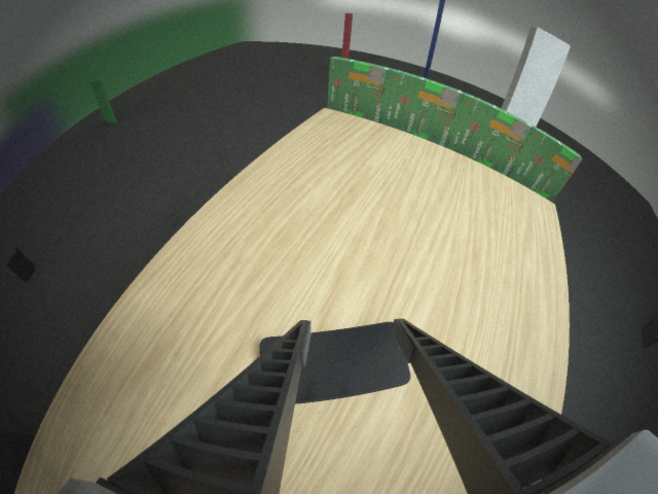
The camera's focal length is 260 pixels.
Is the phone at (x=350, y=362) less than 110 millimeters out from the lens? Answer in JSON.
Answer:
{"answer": false}
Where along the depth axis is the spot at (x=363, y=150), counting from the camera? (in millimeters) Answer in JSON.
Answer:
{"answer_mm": 452}
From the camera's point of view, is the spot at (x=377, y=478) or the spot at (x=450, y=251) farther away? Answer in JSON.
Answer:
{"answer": "spot at (x=450, y=251)"}
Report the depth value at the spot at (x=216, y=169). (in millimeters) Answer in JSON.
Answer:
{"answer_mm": 1481}
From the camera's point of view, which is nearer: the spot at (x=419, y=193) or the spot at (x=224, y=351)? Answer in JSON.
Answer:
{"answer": "spot at (x=224, y=351)"}
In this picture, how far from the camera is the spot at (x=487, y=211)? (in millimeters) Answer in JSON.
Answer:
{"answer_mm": 382}
